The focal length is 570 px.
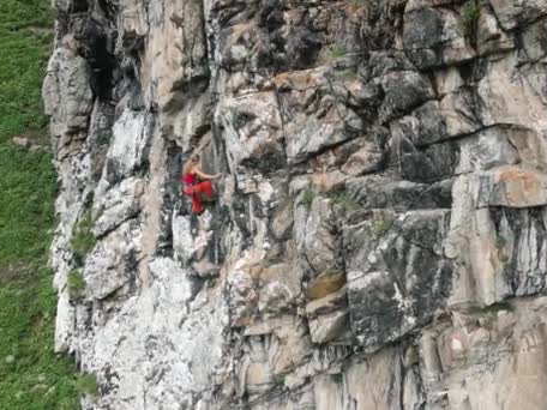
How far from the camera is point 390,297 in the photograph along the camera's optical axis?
35.2 feet

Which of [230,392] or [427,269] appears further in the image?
[230,392]

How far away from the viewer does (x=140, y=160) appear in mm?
18222

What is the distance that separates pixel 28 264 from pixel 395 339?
16.6m

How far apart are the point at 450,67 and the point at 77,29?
16649mm

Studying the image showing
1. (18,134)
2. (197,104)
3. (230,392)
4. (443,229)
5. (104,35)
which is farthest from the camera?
(18,134)

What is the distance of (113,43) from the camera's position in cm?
2142

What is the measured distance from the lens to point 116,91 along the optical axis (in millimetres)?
22302

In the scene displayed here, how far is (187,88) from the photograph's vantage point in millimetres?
16192

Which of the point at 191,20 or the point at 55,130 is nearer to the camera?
the point at 191,20

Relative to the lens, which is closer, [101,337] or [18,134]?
[101,337]

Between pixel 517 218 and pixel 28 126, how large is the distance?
82.6ft

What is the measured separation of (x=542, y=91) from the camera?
33.7ft

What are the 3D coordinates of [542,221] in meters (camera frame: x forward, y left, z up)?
(9.87, -4.72, -0.28)

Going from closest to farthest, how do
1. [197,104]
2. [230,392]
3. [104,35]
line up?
[230,392]
[197,104]
[104,35]

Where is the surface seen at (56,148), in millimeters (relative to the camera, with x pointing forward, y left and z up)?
(25375, 9535, 2511)

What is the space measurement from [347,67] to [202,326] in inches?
282

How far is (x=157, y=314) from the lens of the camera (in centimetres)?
1589

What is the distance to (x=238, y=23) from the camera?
47.4ft

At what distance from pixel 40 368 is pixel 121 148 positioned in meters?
7.69

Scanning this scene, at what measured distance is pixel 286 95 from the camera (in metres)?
13.3

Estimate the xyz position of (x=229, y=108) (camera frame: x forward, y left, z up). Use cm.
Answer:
(1359, 104, 230)

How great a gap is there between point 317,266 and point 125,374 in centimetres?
767
